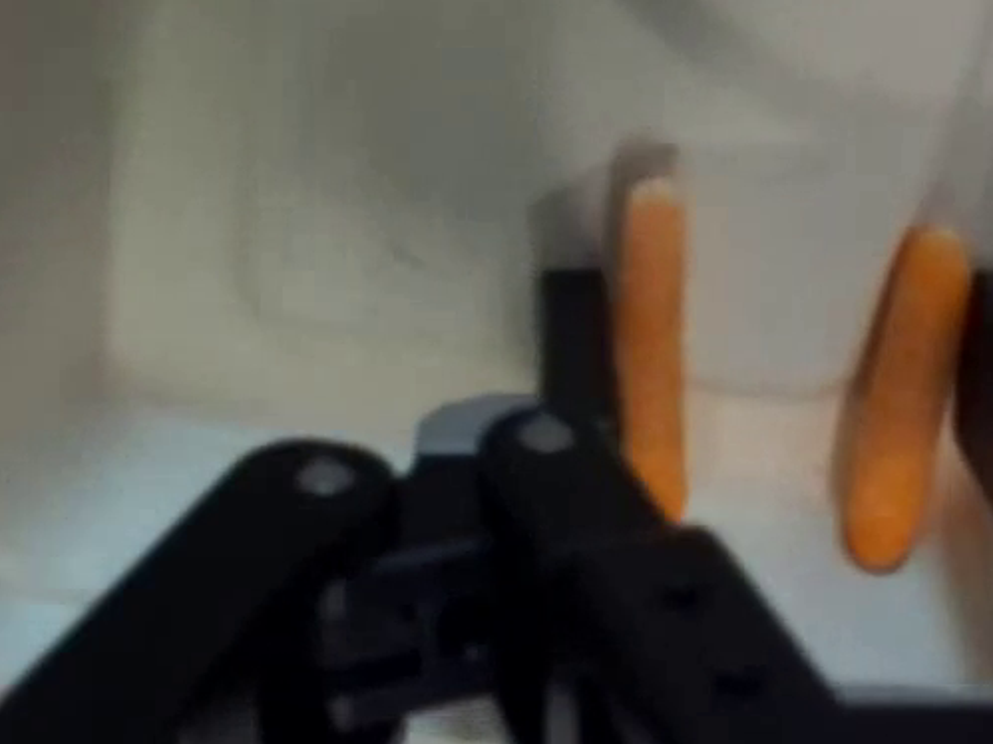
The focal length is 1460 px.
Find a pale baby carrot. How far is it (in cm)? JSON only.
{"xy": [908, 369], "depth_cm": 16.2}
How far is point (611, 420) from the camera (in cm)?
13.3
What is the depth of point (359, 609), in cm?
11.3
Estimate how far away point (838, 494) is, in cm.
17.4
